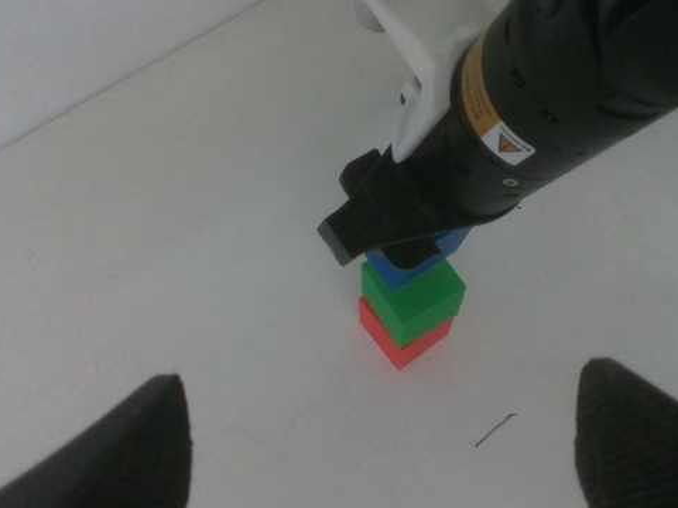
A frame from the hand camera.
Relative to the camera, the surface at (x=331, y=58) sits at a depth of 0.658m.
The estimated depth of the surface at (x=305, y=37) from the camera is 0.674m.
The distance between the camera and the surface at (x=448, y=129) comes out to 0.223m.
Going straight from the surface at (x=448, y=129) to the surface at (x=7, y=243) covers 0.473m.
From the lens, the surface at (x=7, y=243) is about 0.567m away.
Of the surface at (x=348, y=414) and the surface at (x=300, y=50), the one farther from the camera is the surface at (x=300, y=50).
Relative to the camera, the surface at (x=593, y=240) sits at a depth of 0.528m.
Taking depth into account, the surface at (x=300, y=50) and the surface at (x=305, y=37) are 0.019m apart.
